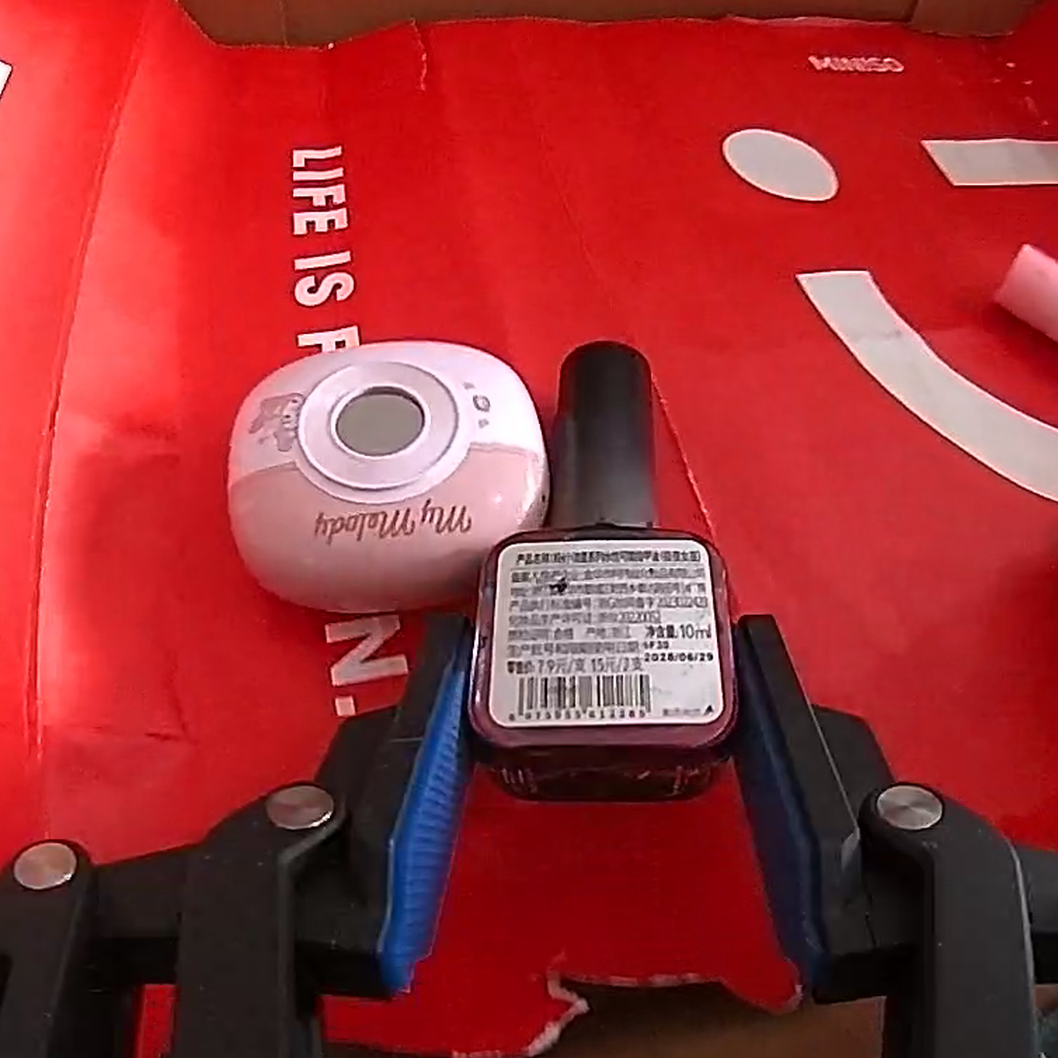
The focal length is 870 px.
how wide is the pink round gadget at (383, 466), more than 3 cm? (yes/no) yes
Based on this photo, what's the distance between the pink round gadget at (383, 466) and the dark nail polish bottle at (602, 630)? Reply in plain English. roughly 4.1 cm
